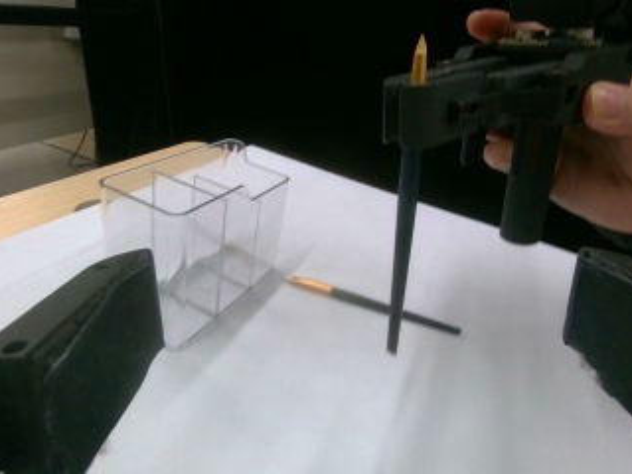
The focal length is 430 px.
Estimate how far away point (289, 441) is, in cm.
23.5
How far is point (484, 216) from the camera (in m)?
0.788
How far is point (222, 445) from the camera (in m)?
0.227
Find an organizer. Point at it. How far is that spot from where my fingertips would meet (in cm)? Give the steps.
Where the fingertips would meet: pixel (357, 265), depth ≈ 11.4 cm
Organizer: pixel (182, 224), depth ≈ 23.0 cm
Ahead = object depth − fingertip depth = 23.0 − 11.4 = 11.6 cm
Right of the fingertips ≈ -8.4 cm
Down from the fingertips ≈ -1.5 cm
Total distance = √(ahead² + right² + down²) = √(11.6² + (-8.4)² + (-1.5)²) = 14.4 cm
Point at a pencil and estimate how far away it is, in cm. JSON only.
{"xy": [309, 283], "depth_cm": 35.6}
